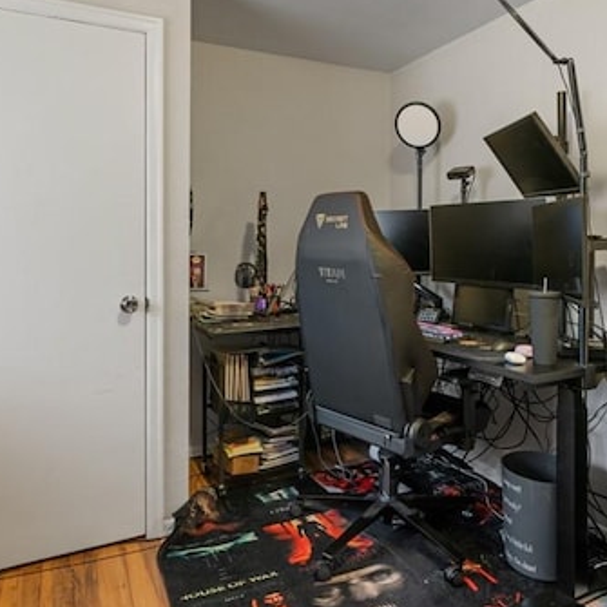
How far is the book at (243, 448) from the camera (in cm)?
264.6
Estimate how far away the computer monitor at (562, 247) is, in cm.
195.8
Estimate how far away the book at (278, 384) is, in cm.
272.0
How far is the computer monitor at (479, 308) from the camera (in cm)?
249.2
